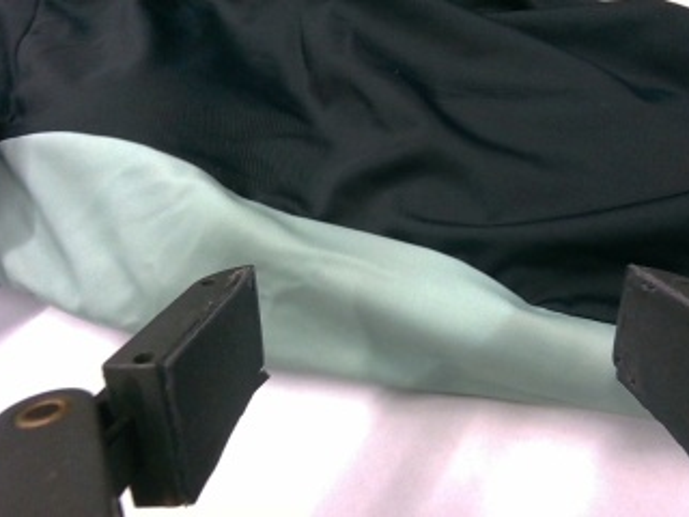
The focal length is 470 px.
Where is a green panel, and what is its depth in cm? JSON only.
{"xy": [302, 291], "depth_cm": 14.5}
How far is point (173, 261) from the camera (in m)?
0.15
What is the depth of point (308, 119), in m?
0.19
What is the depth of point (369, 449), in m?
0.14
